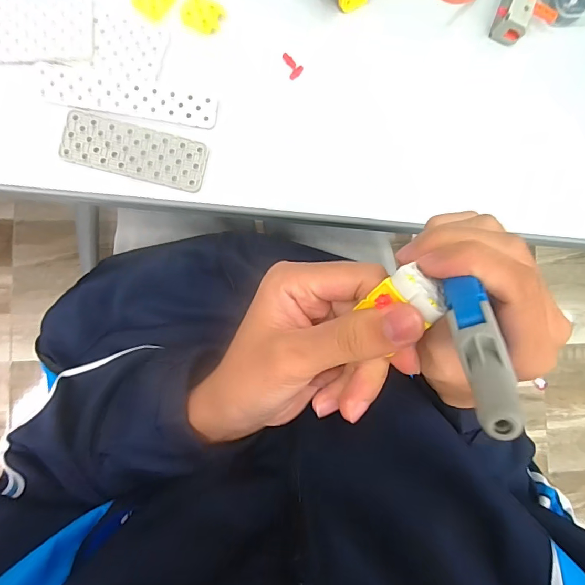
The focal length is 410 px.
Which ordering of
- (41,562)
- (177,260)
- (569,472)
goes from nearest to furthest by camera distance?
(41,562) < (177,260) < (569,472)

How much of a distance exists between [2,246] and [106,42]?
778 millimetres

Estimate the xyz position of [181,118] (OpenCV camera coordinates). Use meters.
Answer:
(-0.081, -0.127, 0.297)

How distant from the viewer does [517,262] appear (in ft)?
0.547

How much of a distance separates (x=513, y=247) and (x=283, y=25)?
0.828ft

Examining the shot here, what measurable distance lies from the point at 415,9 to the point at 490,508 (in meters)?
0.361

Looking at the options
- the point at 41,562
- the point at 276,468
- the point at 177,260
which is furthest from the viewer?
the point at 177,260

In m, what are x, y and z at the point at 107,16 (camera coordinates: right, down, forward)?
(-0.134, -0.199, 0.293)

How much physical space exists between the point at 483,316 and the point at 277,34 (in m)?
0.276

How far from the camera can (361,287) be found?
0.174 m

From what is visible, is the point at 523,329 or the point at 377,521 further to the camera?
the point at 377,521

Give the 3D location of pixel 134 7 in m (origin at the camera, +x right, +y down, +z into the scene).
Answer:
(-0.115, -0.208, 0.296)

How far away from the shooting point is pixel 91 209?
2.453 ft

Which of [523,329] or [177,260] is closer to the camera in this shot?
[523,329]

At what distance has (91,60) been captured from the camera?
0.948 ft

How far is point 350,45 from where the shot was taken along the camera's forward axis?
31.7 cm

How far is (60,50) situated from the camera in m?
0.283

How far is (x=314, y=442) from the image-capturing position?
0.293 metres

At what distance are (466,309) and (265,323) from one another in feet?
0.286

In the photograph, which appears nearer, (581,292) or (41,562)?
(41,562)

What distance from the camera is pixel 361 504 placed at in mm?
246

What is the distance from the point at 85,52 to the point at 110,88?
0.029 m

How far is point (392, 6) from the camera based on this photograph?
1.060 ft
